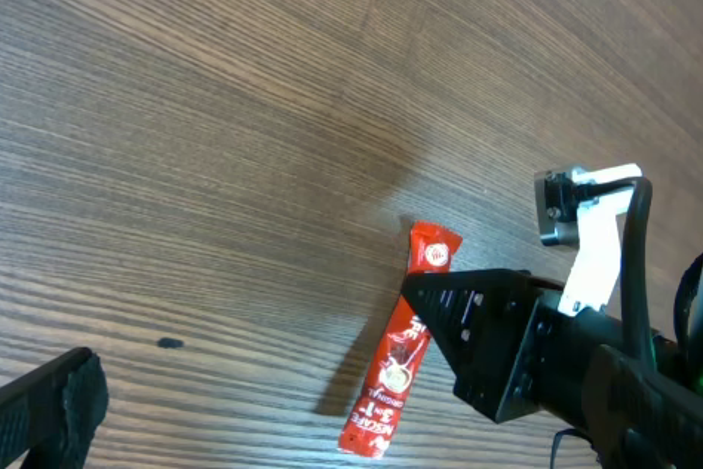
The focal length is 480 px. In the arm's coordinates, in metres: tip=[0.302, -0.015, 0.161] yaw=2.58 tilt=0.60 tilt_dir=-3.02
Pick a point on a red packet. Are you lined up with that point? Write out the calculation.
Red packet: pixel (368, 431)
Going straight down, the gripper lands at: (182, 239)
Gap right in the picture: about 0.104 m
Gap up in the picture: about -0.122 m
Picture right, in the arm's axes = (cos(yaw), sin(yaw)) = (cos(2.58), sin(2.58)) = (-0.846, 0.533)
Picture up, in the arm's axes = (-sin(yaw), cos(yaw)) = (-0.533, -0.846)
Move = gap right * picture right + gap up * picture up = 0.104 * (-0.846, 0.533) + (-0.122) * (-0.533, -0.846) = (-0.023, 0.159) m
New position = tip + move = (0.302, -0.015) + (-0.023, 0.159) = (0.279, 0.144) m
Length of the move = sqrt((-0.023)^2 + 0.159^2) = 0.161 m
Lined up (within 0.02 m)? 0.161 >= 0.02, so no
